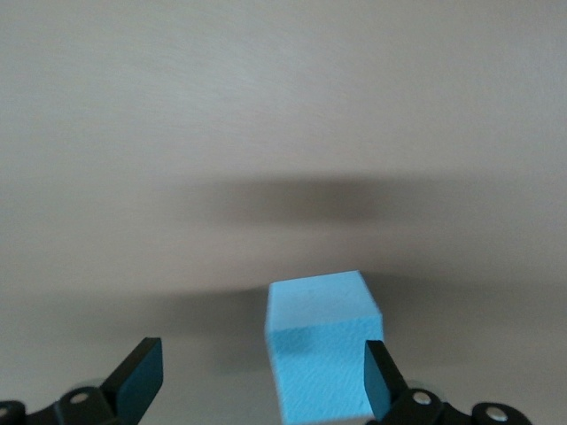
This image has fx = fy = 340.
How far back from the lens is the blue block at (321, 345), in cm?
About 17.2 centimeters

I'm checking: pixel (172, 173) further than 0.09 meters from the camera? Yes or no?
Yes

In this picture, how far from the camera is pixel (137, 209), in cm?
About 22.0 centimeters

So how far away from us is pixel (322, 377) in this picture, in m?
About 0.176 meters

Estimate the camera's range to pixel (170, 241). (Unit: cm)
About 22.6 centimeters

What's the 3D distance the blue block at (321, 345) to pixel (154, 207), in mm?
About 133 millimeters

